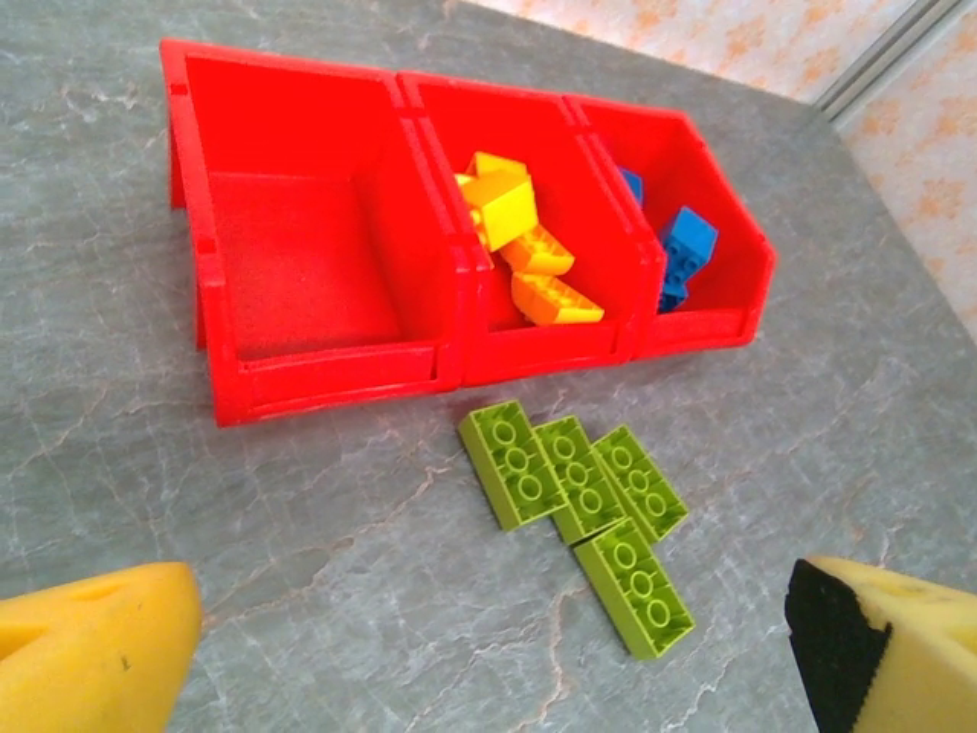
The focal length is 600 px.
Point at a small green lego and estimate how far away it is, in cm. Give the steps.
Position in the image: (649, 500)
Endpoints: (607, 436), (670, 530)
Span in the image = sqrt((670 - 607)^2 + (530 - 436)^2) = 113 px
Real span: about 6.3 cm
Depth = focal length * real span / span in the image = 600 * 6.3 / 113 = 33.5 cm
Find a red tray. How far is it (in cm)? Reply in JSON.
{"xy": [347, 286], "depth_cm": 34.9}
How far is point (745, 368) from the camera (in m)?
0.465
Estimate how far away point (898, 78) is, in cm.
76.8
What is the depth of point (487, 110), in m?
0.377
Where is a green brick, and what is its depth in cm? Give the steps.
Position in the image: (646, 610)
Endpoints: (605, 609), (664, 574)
Span in the image = sqrt((664 - 605)^2 + (609 - 574)^2) = 69 px
Real span: about 3.7 cm
Depth = focal length * real span / span in the image = 600 * 3.7 / 69 = 32.2 cm
